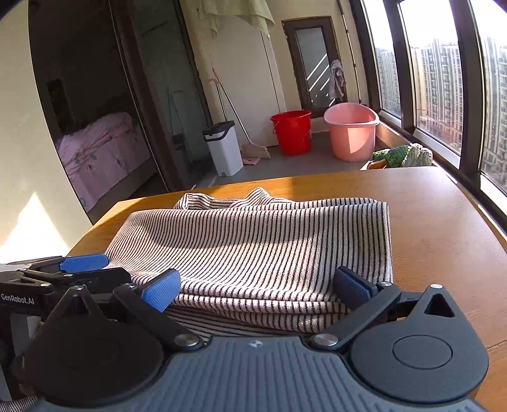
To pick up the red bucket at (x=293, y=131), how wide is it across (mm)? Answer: 290 millimetres
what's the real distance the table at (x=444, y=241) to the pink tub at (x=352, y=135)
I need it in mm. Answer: 1453 millimetres
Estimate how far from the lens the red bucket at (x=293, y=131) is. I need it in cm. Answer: 174 centimetres
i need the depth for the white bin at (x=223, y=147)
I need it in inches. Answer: 65 inches
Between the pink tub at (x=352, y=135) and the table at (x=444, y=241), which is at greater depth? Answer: The pink tub
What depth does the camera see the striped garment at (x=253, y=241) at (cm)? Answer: 17 centimetres
